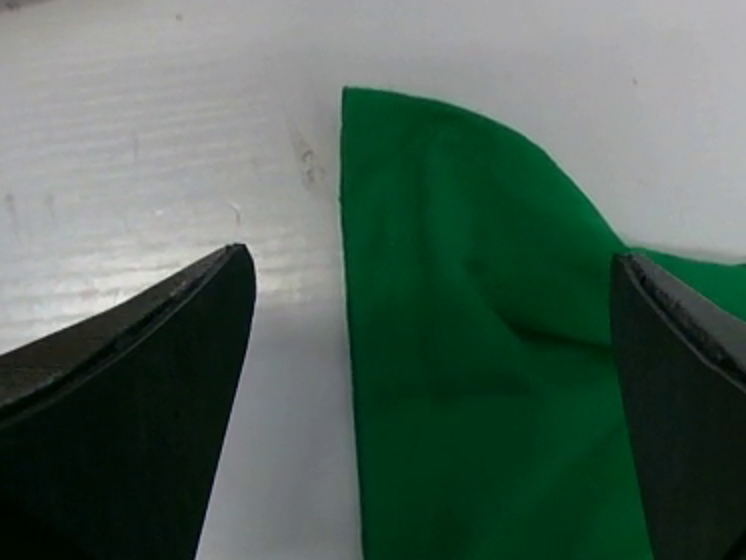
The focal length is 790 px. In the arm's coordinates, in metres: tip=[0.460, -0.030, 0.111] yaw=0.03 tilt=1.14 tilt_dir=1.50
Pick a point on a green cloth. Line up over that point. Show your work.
Green cloth: at (499, 503)
Where the gripper would land: (376, 304)
Error right in the picture ~ 0.040 m
Error up in the picture ~ -0.059 m
Picture right, in the arm's axes = (cos(yaw), sin(yaw)) = (cos(0.03), sin(0.03)) = (1.000, 0.030)
Picture up, in the arm's axes = (-sin(yaw), cos(yaw)) = (-0.030, 1.000)
Move = error right * picture right + error up * picture up = 0.040 * (1.000, 0.030) + (-0.059) * (-0.030, 1.000) = (0.042, -0.058) m
Target = tip + move = (0.460, -0.030) + (0.042, -0.058) = (0.502, -0.088) m
Distance to move = sqrt(0.042**2 + (-0.058)**2) = 0.072 m
Already lined up (within 0.02 m)? 0.072 >= 0.02, so no
